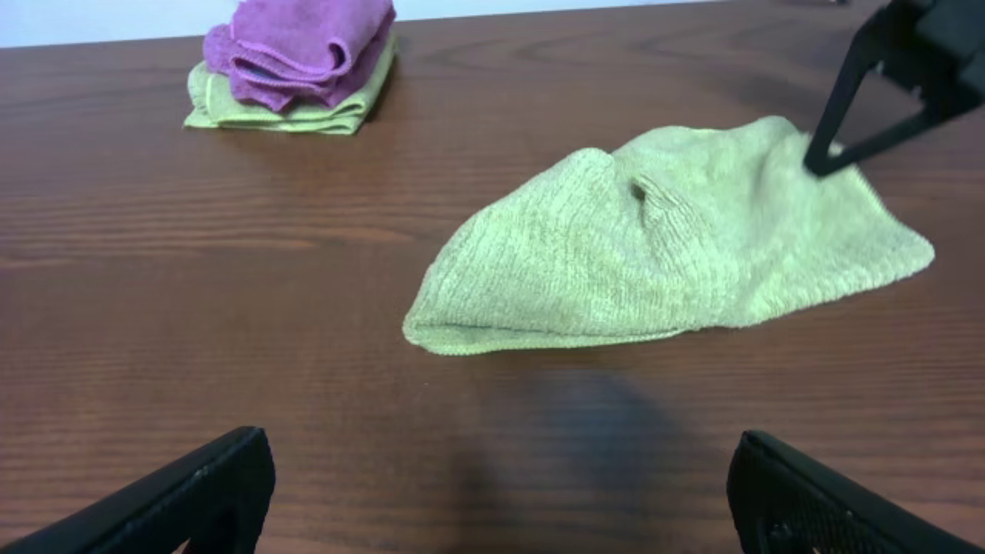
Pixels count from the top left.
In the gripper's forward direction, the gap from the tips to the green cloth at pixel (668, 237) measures 17.2 centimeters.
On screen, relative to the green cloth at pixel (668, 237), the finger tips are lower.
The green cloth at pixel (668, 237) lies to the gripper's right.
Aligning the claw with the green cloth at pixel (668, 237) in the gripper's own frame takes 9.1 centimeters to the right and 2.3 centimeters down.
